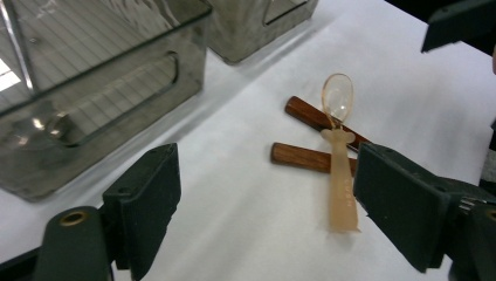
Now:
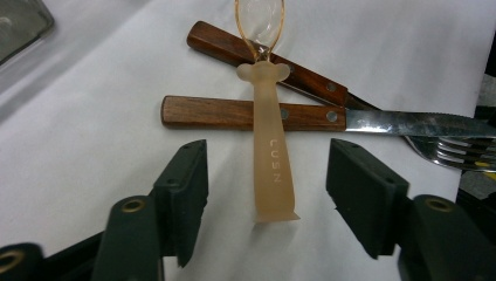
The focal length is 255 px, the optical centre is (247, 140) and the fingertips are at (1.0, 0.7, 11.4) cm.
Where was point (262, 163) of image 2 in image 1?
[338, 194]
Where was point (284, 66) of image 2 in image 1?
[351, 134]
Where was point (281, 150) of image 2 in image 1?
[350, 187]
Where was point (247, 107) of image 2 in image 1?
[325, 156]
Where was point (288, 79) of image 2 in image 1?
[353, 142]
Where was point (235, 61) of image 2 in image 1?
[315, 125]
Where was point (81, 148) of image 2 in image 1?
[219, 167]
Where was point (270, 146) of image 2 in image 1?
[345, 184]
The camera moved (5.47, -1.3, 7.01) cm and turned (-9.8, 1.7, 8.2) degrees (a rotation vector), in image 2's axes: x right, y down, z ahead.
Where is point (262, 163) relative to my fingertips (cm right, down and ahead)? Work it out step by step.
In image 1: (338, 194)
Lens distortion: small
Corrected for the turn = (338, 194) rotated by (9.8, -1.7, -8.2) degrees = (332, 137)
Parallax in x = 332 - 262 = 70 px
Pixels from centre = 332 - 247 = 85 px
Depth = (focal length * move right - pixels from centre * move ahead) / parallax = (255 * 5.47 - 85 * 7.01) / 70 = (1394.85 - 595.85) / 70 = 799 / 70 = 11.4 cm
Right of the camera = (x - centre x) * depth / focal length = (262 - 247) * 11.4 / 255 = 0.7 cm
Down from the camera = (y - centre y) * depth / focal length = (163 - 140) * 11.4 / 255 = 1.0 cm
Offset = (right, down, depth) - fingertips = (0.7, 1.0, 11.4) - (1.0, 0.7, 11.4) = (-0.3, 0.3, 0.0) cm
Between the fingers? yes
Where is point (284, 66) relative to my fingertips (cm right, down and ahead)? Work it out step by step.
In image 1: (351, 134)
Lens distortion: small
Corrected for the turn = (351, 134) rotated by (9.8, -1.7, -8.2) degrees = (340, 76)
Parallax in x = 340 - 284 = 56 px
Pixels from centre = 340 - 247 = 93 px
Depth = (focal length * move right - pixels from centre * move ahead) / parallax = (255 * 5.47 - 93 * 7.01) / 56 = (1394.85 - 651.93) / 56 = 742.92 / 56 = 13.3 cm
Right of the camera = (x - centre x) * depth / focal length = (284 - 247) * 13.3 / 255 = 1.9 cm
Down from the camera = (y - centre y) * depth / focal length = (66 - 140) * 13.3 / 255 = -3.9 cm
Offset = (right, down, depth) - fingertips = (1.9, -3.9, 13.3) - (1.0, 0.7, 11.4) = (0.9, -4.6, 1.9) cm
Between the fingers? no
